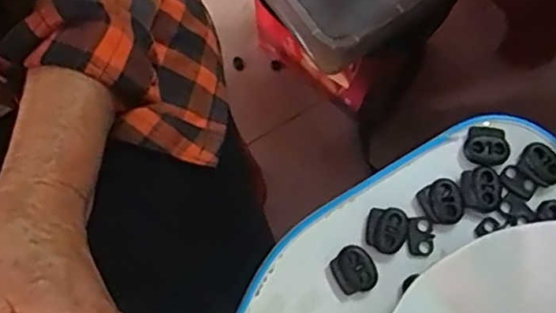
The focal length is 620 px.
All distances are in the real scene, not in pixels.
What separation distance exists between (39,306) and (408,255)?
0.161m

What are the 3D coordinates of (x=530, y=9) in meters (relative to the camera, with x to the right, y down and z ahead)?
(0.381, -0.221, 0.921)

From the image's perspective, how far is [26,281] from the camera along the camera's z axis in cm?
22.8

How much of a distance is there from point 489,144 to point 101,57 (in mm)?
192

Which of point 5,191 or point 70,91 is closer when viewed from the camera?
point 5,191

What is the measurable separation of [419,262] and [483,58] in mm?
829

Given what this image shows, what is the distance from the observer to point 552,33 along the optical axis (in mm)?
928

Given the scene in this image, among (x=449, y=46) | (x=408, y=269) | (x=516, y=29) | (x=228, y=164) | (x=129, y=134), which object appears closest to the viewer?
(x=408, y=269)

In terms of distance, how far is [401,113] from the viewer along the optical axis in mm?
1017

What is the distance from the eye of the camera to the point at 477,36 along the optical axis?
101.6cm

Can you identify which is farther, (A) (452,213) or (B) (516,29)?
(B) (516,29)

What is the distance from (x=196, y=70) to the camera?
44.0 centimetres

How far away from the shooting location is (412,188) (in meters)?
0.293

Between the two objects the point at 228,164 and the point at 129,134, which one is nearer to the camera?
the point at 129,134

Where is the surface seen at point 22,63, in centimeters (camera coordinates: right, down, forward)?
(-12.9, -4.7, 31.3)

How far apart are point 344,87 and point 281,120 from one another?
183 millimetres

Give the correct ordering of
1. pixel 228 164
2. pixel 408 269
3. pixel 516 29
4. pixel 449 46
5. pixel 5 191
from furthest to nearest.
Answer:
pixel 449 46 > pixel 516 29 > pixel 228 164 > pixel 408 269 > pixel 5 191

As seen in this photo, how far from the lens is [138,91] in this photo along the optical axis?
0.328 metres

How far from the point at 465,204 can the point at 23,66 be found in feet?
0.753

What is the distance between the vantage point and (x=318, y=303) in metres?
0.283

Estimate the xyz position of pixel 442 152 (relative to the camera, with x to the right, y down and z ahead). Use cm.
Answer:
(8.1, -0.2, 30.0)

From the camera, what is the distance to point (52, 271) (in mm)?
235
